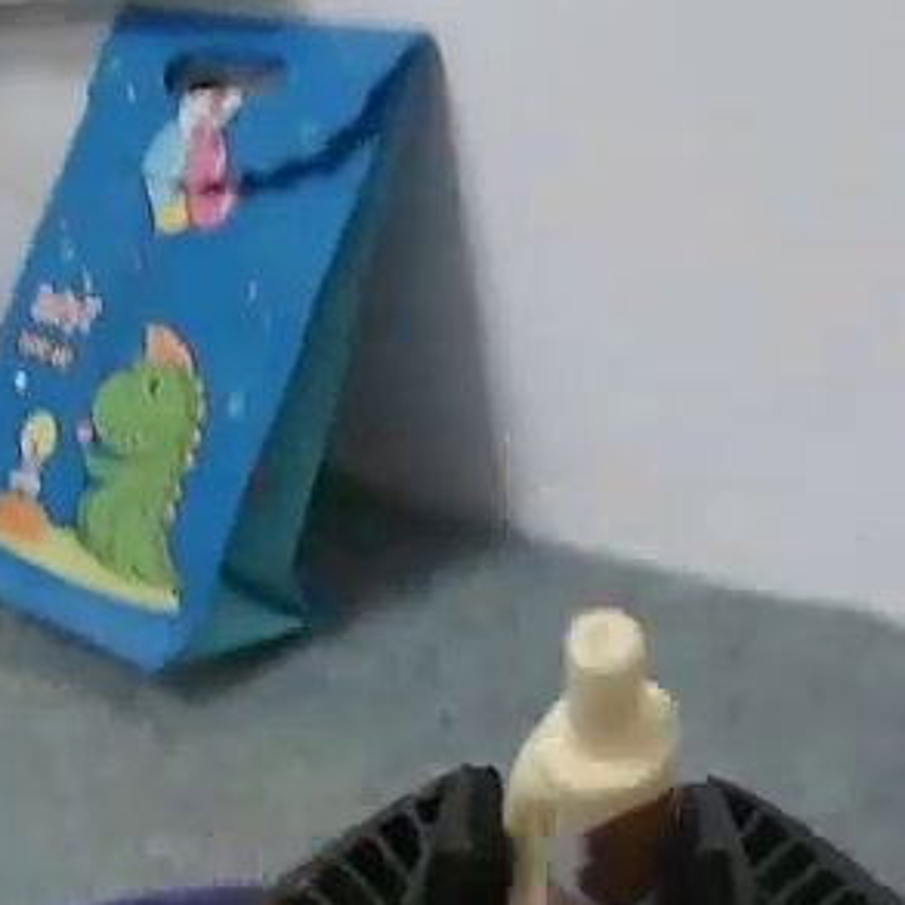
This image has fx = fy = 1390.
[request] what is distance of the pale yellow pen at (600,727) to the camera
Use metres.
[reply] About 0.112 m
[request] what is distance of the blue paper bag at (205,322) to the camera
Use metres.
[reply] About 0.549 m
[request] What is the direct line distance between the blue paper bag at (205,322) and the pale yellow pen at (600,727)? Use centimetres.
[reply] About 47.9 cm
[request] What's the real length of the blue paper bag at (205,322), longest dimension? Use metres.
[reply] About 0.265 m
